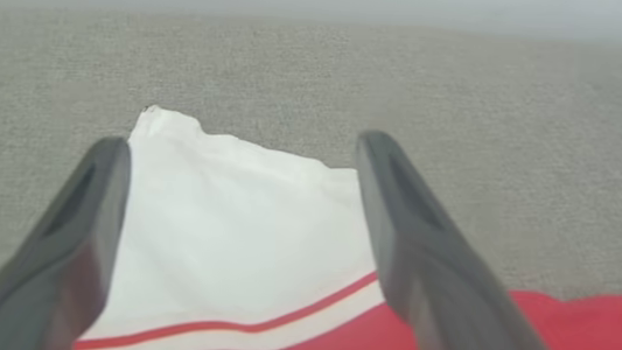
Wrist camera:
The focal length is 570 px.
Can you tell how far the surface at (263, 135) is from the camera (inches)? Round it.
approx. 13 inches
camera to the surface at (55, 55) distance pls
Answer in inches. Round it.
approx. 13 inches
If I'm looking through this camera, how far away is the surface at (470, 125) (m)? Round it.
approx. 0.36 meters
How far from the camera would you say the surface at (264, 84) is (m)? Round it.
approx. 0.35 meters
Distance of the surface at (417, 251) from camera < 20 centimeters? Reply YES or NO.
YES
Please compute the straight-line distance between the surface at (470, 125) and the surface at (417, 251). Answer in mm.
approx. 299 millimeters
